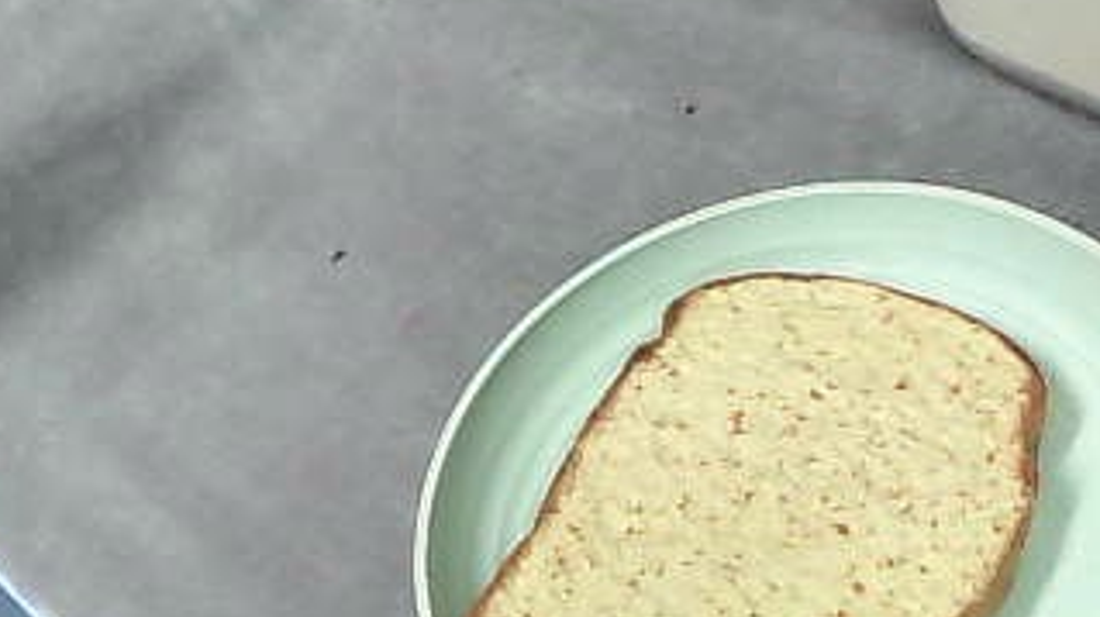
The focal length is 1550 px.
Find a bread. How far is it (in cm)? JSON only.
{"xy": [774, 542], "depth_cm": 38.0}
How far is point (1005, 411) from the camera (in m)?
0.378
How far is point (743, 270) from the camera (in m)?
0.426
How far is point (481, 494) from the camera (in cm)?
43.6
